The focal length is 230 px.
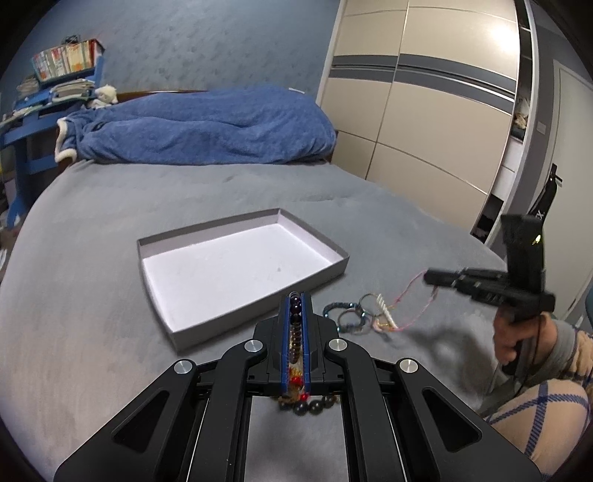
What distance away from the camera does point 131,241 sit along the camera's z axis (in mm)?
338

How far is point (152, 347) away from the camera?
0.20 metres

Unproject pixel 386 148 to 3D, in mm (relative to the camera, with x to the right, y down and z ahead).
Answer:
(649, -697, 1458)

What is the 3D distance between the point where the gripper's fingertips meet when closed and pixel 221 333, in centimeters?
15.5

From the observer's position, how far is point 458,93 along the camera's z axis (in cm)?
88.6

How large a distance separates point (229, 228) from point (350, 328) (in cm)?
27.3

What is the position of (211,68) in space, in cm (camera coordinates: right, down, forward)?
(-65.5, -135.0, 126.4)

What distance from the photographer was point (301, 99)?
1.12 metres

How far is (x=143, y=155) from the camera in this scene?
0.74 m

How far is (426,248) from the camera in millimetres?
547

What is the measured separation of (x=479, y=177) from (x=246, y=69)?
183.0cm

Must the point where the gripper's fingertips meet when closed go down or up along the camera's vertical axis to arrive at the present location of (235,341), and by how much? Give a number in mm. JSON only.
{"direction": "down", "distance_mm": 75}

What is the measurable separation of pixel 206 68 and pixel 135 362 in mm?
1884

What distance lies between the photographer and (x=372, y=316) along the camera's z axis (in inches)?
12.27

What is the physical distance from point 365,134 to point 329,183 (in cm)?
104.1

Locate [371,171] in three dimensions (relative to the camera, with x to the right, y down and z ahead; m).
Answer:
(0.571, -0.559, 1.623)

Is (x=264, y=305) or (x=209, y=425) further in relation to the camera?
(x=264, y=305)

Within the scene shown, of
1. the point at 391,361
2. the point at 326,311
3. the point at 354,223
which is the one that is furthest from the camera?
the point at 354,223

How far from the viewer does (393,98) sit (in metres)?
1.29

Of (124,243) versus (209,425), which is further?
(124,243)

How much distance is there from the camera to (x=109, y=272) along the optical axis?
10.32 inches

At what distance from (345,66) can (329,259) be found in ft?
6.68

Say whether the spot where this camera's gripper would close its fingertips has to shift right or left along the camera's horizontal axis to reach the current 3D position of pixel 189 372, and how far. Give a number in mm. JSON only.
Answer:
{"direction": "left", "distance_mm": 35}

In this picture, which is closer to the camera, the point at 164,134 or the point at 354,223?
the point at 354,223

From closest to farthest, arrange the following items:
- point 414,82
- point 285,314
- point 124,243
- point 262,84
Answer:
point 285,314 → point 124,243 → point 414,82 → point 262,84

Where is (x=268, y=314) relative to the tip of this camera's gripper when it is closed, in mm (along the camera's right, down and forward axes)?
(-35, 54, 149)

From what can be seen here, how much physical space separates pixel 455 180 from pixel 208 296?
4.595 feet
